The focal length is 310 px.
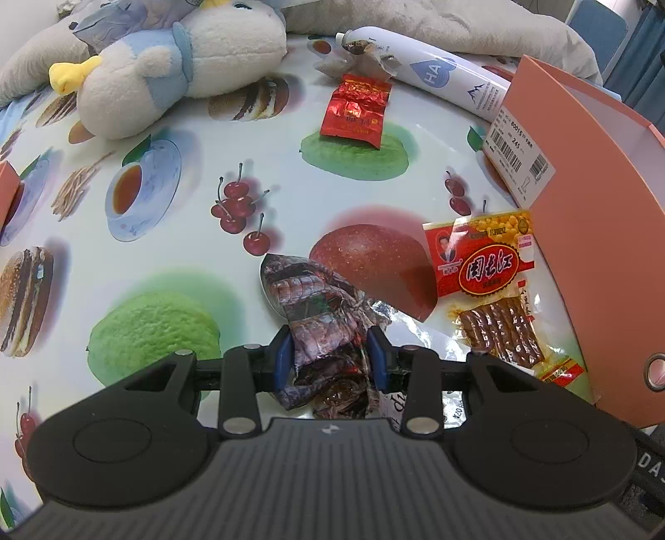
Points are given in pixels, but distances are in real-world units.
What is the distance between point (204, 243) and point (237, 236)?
23mm

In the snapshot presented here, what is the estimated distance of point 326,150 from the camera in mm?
246

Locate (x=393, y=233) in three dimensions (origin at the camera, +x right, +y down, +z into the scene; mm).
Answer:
(42, -18, 210)

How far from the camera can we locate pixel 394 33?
29.1 centimetres

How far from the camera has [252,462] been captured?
4.9 cm

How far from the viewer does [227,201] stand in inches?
8.32

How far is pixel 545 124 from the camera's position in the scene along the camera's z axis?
186 millimetres

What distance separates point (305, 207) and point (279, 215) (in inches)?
0.75

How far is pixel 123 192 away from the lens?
205 millimetres

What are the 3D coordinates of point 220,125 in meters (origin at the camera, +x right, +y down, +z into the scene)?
(-0.102, -0.123, 0.253)

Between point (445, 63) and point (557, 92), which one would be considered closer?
point (557, 92)

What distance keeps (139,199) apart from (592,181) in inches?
13.13

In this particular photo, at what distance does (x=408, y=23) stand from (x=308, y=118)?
0.27 m

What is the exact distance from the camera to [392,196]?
0.748ft

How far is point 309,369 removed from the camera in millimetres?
119

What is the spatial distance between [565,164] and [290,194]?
210 millimetres

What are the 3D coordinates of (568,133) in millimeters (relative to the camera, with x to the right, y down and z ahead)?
(174, -93, 165)

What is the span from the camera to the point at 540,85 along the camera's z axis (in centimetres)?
17.8

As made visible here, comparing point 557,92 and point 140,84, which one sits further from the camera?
point 140,84

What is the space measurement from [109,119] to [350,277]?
236 mm

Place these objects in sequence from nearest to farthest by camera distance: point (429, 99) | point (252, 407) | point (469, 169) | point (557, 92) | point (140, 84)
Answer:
point (252, 407), point (557, 92), point (140, 84), point (469, 169), point (429, 99)

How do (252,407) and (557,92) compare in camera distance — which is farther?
(557,92)

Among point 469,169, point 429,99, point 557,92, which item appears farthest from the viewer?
point 429,99
